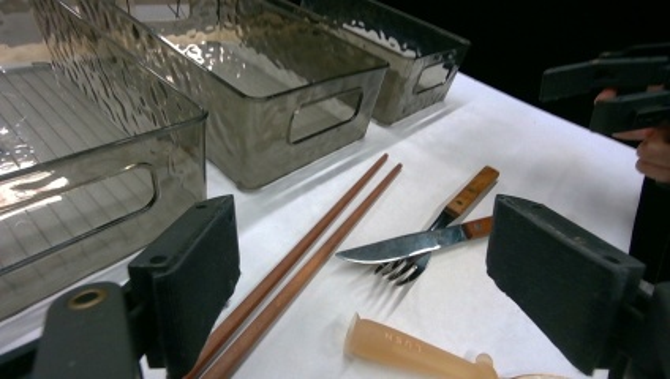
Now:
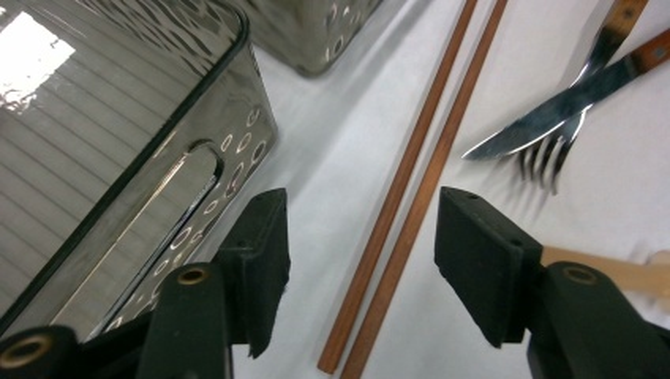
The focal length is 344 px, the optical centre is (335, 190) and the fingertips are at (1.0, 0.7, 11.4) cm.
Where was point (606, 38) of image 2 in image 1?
[446, 213]
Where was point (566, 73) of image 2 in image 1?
[422, 229]
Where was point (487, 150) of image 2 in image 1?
[355, 255]
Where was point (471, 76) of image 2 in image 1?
[356, 214]
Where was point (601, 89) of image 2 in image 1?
[442, 239]
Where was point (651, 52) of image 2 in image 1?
[473, 225]
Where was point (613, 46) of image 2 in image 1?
[451, 218]
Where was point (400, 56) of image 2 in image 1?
[311, 194]
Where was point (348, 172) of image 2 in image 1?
[249, 252]
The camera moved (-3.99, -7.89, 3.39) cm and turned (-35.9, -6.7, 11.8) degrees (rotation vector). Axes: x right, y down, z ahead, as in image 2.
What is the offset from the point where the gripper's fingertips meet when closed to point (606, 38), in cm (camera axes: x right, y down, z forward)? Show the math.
In image 1: (446, 213)
Lens distortion: small
Corrected for the turn = (446, 213) rotated by (35.9, 6.7, -11.8) degrees = (499, -68)
Disparity in x = 499 - 606 = -107 px
Pixels from centre = 499 - 335 = 164 px
Depth = (focal length * move right - pixels from centre * move ahead) / disparity = (344 * (-3.99) - 164 * 3.39) / (-107) = (-1372.56 - 555.96) / (-107) = -1928.52 / (-107) = 18.0 cm
Right of the camera = (x - centre x) * depth / focal length = (606 - 335) * 18.0 / 344 = 14.2 cm
Down from the camera = (y - centre y) * depth / focal length = (38 - 190) * 18.0 / 344 = -8.0 cm
Offset = (right, down, depth) - fingertips = (14.2, -8.0, 18.0) - (1.0, 0.7, 11.4) = (13.2, -8.7, 6.6) cm
Is that point where the fingertips would close? no
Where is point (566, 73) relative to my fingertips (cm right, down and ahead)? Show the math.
In image 1: (422, 229)
Lens distortion: small
Corrected for the turn = (422, 229) rotated by (35.9, 6.7, -11.8) degrees = (467, -36)
Disparity in y = -36 - 73 = -109 px
Pixels from centre = -36 - 190 = -226 px
Depth = (focal length * move down - pixels from centre * move ahead) / disparity = (344 * (-7.89) - (-226) * 3.39) / (-109) = (-2714.16 - (-766.14)) / (-109) = -1948.02 / (-109) = 17.9 cm
Right of the camera ~ 12.2 cm
Down from the camera ~ -6.1 cm
Offset = (right, down, depth) - fingertips = (12.2, -6.1, 17.9) - (1.0, 0.7, 11.4) = (11.2, -6.8, 6.5) cm
Is that point where the fingertips would close? no
